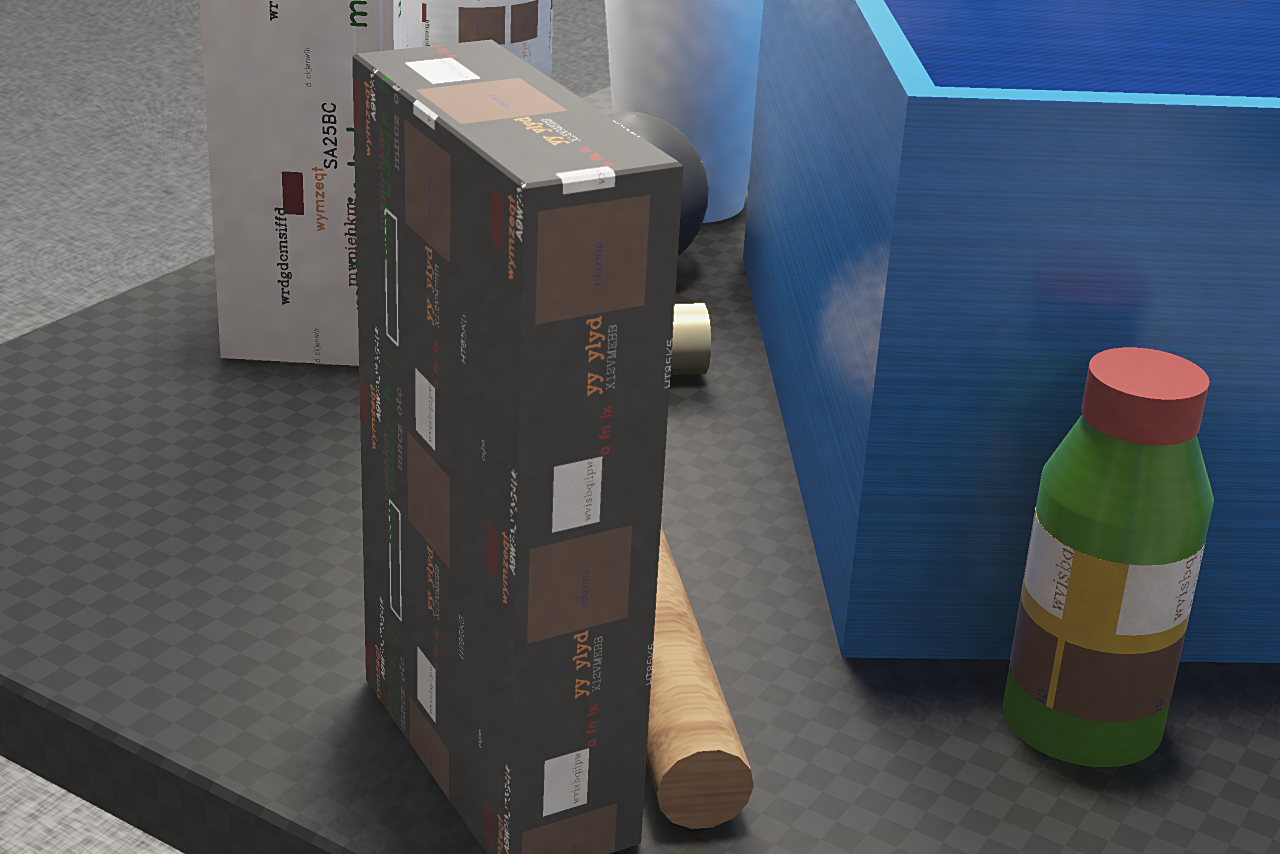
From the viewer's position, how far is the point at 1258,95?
789mm

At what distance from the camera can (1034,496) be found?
534 mm

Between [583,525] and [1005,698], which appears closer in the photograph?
[583,525]

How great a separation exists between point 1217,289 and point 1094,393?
0.174ft

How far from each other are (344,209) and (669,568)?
0.209 metres

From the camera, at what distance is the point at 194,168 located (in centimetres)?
327.9

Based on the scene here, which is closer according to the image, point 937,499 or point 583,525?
point 583,525

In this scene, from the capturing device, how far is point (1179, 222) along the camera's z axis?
19.58 inches

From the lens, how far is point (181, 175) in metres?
3.246

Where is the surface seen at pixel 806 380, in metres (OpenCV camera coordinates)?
(0.055, -0.015, 0.635)

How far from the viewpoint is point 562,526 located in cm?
42.1

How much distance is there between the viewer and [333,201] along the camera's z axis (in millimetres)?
679

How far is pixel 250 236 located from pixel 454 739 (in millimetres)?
272

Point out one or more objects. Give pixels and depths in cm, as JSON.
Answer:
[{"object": "box", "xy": [512, 435], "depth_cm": 40.7}]

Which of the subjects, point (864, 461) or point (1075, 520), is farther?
point (864, 461)

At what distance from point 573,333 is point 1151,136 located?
17.7 cm

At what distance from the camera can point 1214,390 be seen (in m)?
0.521

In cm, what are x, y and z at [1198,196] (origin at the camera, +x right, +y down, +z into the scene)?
(14.5, -6.0, 49.4)
